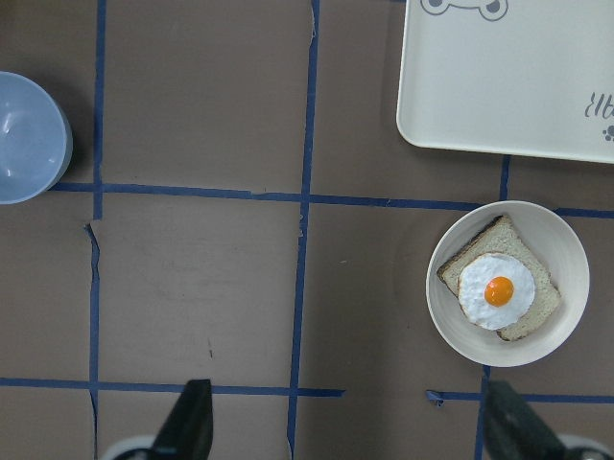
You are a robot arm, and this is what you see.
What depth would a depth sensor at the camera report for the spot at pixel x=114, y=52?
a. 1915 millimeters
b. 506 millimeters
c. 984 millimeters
b.
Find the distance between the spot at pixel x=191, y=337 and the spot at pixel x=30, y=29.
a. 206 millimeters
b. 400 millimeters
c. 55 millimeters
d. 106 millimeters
b.
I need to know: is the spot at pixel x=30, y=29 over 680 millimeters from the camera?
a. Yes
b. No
b.
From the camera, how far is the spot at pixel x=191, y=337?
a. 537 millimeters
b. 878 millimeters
a.
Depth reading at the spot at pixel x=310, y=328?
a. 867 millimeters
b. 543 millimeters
b.
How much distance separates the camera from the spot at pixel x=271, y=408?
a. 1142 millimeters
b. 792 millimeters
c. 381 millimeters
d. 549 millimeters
d.
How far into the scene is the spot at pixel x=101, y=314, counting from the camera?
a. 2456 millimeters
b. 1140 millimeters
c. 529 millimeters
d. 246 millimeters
c.
